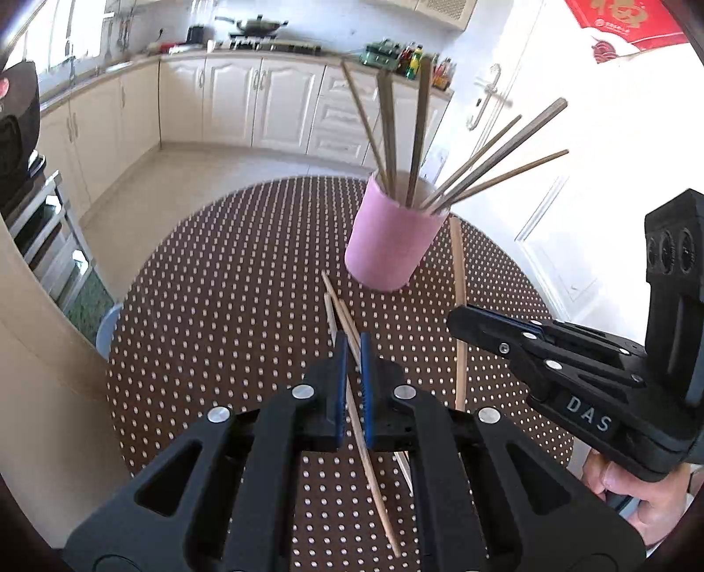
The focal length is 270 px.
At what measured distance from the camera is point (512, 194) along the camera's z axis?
0.557m

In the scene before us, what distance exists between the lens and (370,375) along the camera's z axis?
3.60 inches

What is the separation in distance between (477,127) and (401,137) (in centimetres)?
107.3

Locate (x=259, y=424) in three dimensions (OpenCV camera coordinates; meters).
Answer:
(-0.025, 0.041, 0.062)

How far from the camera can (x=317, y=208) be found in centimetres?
37.0

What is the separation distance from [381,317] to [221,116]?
6.118ft

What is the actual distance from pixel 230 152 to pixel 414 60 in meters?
1.405

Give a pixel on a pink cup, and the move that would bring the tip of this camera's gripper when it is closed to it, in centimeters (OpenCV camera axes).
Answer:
[392,239], offset (3.5, -6.4, 11.2)

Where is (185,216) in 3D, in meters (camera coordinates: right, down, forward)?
(-0.854, -0.283, 1.181)

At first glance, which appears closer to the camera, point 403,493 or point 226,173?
point 403,493

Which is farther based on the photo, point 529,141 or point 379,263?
point 529,141

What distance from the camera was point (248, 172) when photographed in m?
1.536

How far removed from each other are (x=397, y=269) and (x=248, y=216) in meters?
0.198

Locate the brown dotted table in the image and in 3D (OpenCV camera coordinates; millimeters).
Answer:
[229, 281], at (-127, 10, 258)

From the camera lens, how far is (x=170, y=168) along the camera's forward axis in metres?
1.400

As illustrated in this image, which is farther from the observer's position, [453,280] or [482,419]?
[453,280]

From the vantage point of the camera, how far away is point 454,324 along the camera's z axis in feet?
0.472

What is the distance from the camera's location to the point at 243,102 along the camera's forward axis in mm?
1416

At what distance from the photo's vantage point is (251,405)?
18.7 cm
